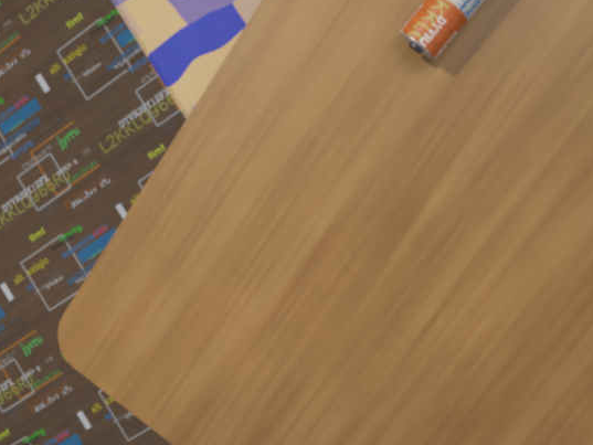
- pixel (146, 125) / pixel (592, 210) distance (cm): 102.3
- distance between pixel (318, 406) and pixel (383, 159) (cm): 8.9
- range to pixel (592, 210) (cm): 22.5
